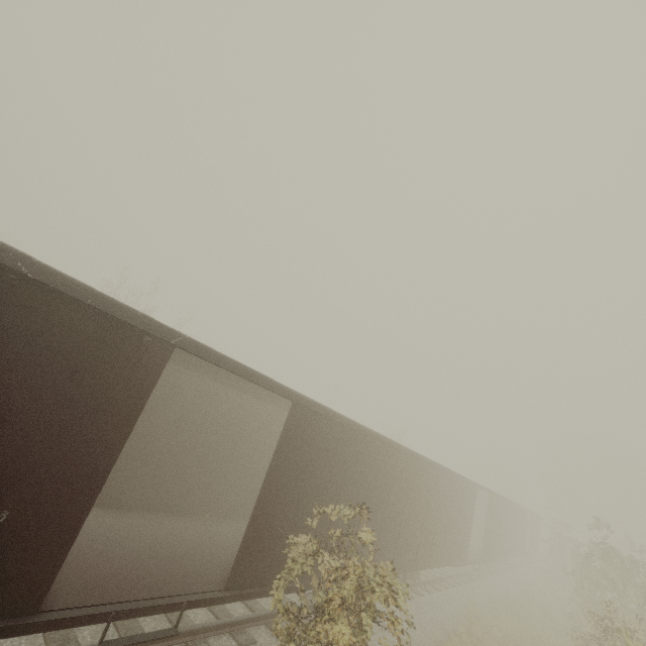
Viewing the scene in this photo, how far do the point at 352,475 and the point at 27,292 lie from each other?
760 cm

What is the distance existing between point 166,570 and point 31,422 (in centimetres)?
372

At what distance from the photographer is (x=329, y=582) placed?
487 centimetres

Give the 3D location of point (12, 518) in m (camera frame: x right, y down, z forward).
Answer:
(-3.39, 2.13, 3.52)

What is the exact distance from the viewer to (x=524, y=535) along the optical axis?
27.6 metres

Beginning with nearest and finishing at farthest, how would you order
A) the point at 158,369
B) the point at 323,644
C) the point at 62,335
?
1. the point at 62,335
2. the point at 158,369
3. the point at 323,644

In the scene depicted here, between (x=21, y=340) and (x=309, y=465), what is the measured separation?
18.0 feet

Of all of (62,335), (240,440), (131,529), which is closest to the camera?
(62,335)

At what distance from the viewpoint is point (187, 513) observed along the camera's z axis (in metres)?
8.51

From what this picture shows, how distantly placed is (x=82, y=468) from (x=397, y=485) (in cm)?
883

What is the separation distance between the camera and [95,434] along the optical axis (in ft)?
13.4

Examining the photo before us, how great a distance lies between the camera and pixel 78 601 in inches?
163

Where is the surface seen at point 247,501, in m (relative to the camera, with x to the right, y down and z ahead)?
(-2.32, 5.49, 9.96)

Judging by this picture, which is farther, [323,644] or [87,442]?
[323,644]

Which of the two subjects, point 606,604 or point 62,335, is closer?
point 62,335

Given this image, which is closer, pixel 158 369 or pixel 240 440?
pixel 158 369

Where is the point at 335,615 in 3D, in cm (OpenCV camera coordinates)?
(19, 433, 478)

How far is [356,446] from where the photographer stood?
8477 millimetres

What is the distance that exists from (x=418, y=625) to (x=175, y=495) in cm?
899

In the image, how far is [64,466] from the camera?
12.6ft

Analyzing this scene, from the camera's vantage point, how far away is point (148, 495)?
7.81 meters
